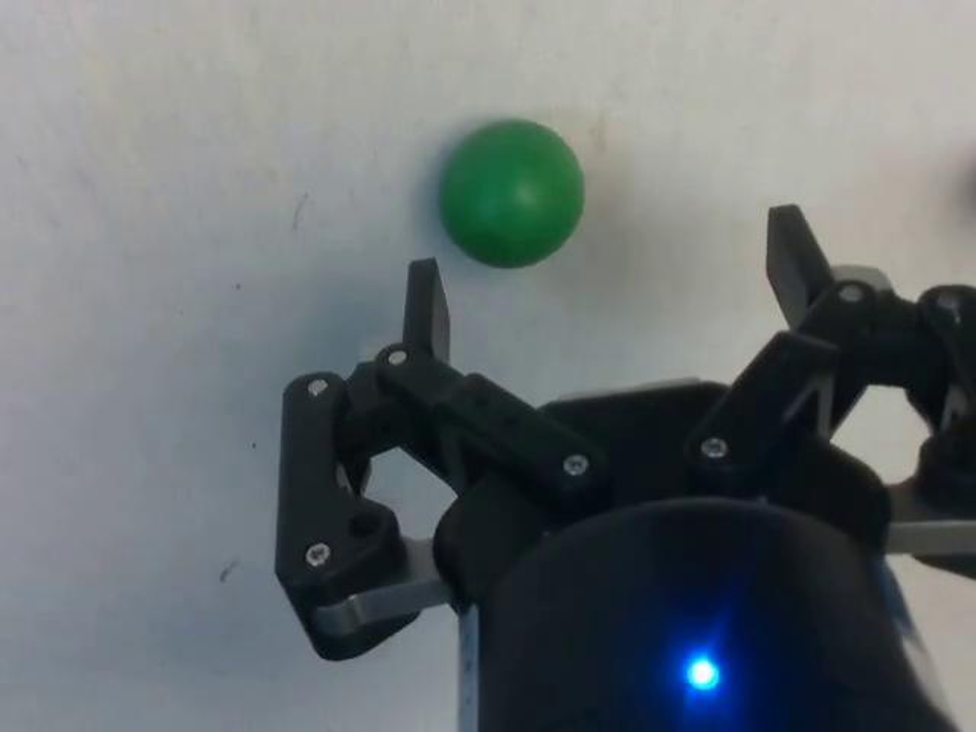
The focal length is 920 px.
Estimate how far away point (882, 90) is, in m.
0.29
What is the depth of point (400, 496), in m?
0.38
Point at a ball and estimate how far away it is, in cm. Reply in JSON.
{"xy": [514, 194], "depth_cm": 26.0}
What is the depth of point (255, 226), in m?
0.30
